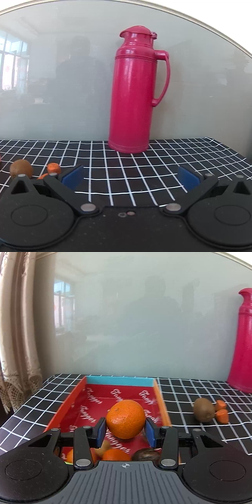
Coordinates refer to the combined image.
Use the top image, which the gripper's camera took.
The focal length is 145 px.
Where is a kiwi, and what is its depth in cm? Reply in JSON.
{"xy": [21, 170], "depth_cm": 21.6}
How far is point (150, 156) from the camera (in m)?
0.438
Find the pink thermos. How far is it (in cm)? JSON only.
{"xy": [135, 93], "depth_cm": 40.2}
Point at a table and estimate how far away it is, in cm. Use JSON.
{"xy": [154, 165], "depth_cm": 38.7}
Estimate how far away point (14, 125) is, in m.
0.432
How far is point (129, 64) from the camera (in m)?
0.377
